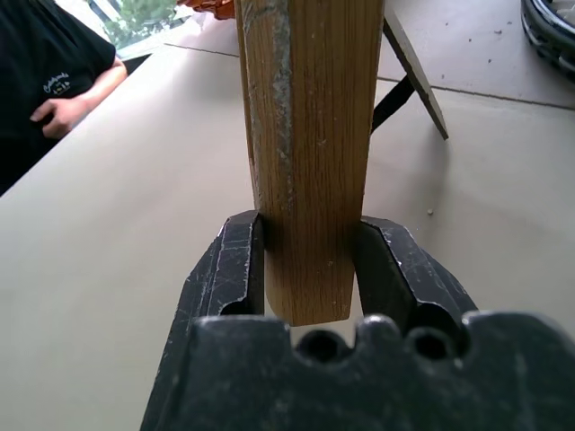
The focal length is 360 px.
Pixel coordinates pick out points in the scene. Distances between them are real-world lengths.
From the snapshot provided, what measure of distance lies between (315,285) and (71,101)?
89.4cm

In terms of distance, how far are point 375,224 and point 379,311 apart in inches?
0.87

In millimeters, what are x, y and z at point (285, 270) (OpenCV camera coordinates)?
(1, 17, 107)

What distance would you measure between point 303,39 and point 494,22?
21.4cm

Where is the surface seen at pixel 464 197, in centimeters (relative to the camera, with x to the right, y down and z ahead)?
(8.0, -0.8, 15.7)

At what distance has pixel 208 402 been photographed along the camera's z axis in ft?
0.16

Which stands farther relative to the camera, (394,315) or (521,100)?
(521,100)

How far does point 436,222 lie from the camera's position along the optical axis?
160mm

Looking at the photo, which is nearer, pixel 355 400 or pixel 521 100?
pixel 355 400

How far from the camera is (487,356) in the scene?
0.173ft

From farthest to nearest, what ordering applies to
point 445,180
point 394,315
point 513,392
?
1. point 445,180
2. point 394,315
3. point 513,392

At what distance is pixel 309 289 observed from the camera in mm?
111

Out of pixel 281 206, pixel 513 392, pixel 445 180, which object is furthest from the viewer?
pixel 445 180

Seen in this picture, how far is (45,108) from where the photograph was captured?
30.51 inches

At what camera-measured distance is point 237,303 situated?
0.06 metres

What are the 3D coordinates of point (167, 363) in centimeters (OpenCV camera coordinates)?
(-2.0, 2.6, 6.1)

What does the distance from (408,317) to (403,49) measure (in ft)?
0.40

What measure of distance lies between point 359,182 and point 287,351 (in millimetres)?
49

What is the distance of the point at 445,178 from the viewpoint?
0.17 m

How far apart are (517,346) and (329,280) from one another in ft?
0.19

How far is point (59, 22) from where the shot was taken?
817mm

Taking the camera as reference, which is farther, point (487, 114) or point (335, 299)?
point (487, 114)

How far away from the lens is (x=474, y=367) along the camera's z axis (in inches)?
2.02
